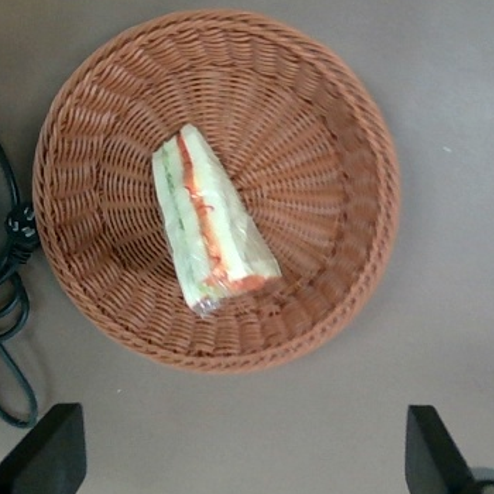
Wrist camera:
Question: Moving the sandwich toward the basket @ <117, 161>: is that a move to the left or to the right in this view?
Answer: left

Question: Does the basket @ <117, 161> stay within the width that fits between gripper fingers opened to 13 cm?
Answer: no

